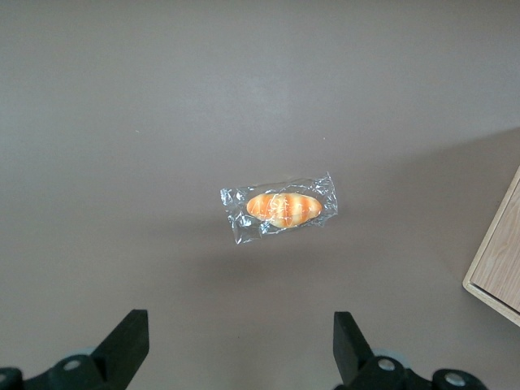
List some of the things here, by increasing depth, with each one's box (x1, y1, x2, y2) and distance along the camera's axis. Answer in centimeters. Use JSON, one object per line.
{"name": "light wooden box", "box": [463, 168, 520, 326], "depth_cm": 53.7}
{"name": "plastic wrapped bread", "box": [221, 173, 337, 244], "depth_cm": 56.1}

